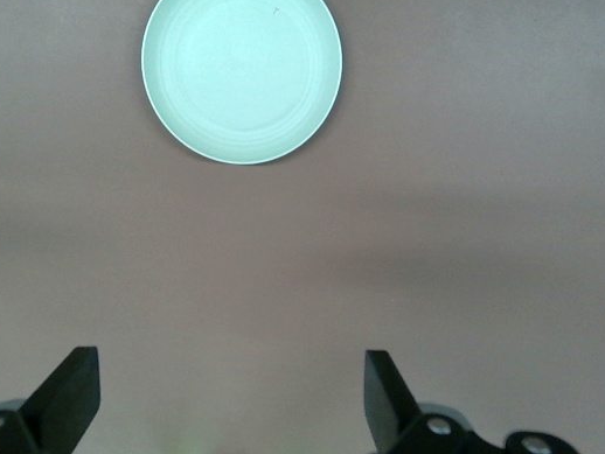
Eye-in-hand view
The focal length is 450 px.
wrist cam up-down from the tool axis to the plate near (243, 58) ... Up by 17.6 cm
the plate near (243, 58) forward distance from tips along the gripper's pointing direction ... 38.8 cm
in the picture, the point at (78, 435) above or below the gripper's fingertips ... Below
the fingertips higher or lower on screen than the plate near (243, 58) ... Lower
